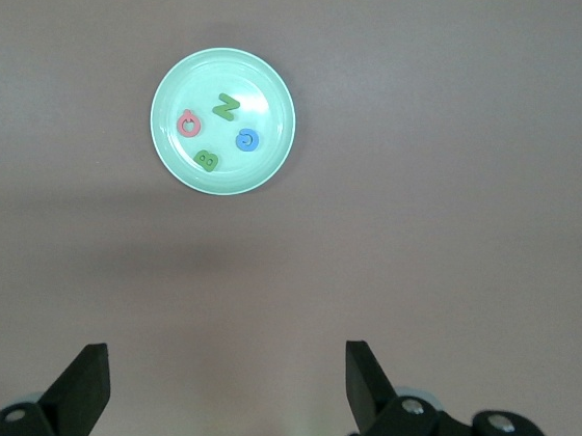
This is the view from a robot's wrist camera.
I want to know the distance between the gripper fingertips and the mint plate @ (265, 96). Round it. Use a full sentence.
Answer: The gap from the gripper tips to the mint plate is around 45 cm.
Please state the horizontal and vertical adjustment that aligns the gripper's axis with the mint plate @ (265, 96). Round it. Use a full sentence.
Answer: The in-plane displacement from the gripper axis to the mint plate @ (265, 96) amounts to 3 cm to the right and 16 cm up.
